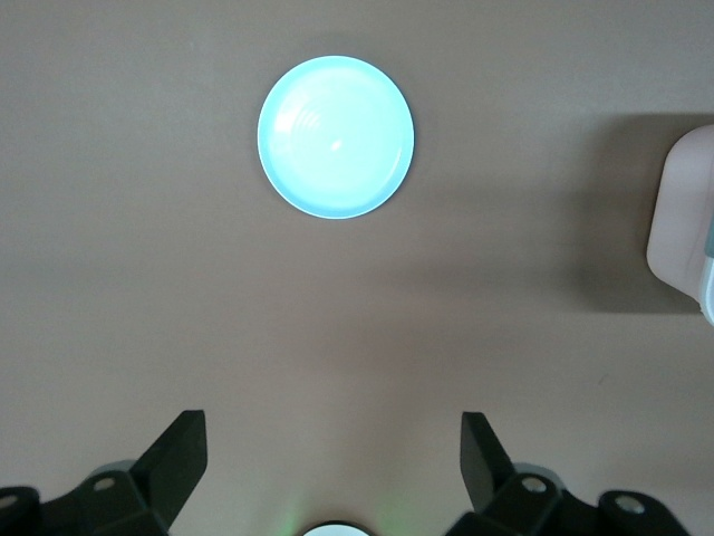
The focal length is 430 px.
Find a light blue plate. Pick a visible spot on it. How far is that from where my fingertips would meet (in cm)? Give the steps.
Where the fingertips would meet: pixel (333, 436), depth ≈ 16.4 cm
Light blue plate: pixel (336, 127), depth ≈ 51.8 cm
Forward = object depth − fingertip depth = 51.8 − 16.4 = 35.4 cm
Right of the fingertips ≈ -1.9 cm
Down from the fingertips ≈ -23.6 cm
Total distance = √(forward² + right² + down²) = √(35.4² + (-1.9)² + (-23.6)²) = 42.6 cm
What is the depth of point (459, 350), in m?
0.605
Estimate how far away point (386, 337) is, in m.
0.599
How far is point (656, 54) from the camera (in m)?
0.501
